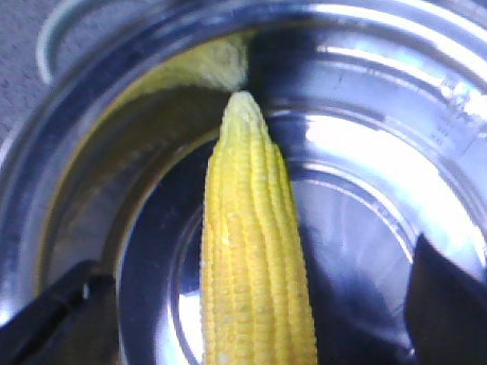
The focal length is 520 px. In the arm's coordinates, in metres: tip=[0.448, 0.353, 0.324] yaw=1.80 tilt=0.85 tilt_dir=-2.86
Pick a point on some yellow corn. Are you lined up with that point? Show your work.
Yellow corn: pixel (246, 185)
Where the gripper would land if it went straight down: (279, 353)
Gap right in the picture ≈ -0.012 m
Gap up in the picture ≈ 0.069 m
Picture right, in the arm's axes = (cos(yaw), sin(yaw)) = (cos(1.80), sin(1.80)) = (-0.227, 0.974)
Picture up, in the arm's axes = (-sin(yaw), cos(yaw)) = (-0.974, -0.227)
Move = gap right × picture right + gap up × picture up = -0.012 × (-0.227, 0.974) + 0.069 × (-0.974, -0.227) = (-0.064, -0.027) m
Target = tip + move = (0.448, 0.353) + (-0.064, -0.027) = (0.384, 0.326) m
Length of the move = √((-0.064)² + (-0.027)²) = 0.069 m
Lined up (within 0.02 m)? 0.069 ≥ 0.02, so no
